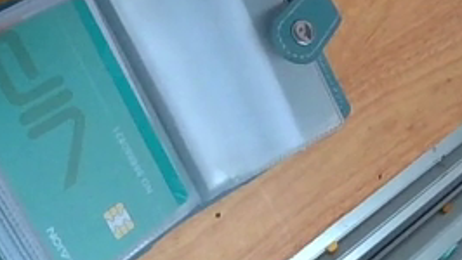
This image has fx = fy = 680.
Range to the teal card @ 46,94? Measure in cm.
About 22.7 cm.
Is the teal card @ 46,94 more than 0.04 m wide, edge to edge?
Yes.
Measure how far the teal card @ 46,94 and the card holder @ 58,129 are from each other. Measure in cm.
About 1.2 cm.
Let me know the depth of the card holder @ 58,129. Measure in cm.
About 22.7 cm.
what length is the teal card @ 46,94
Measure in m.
About 0.088 m.
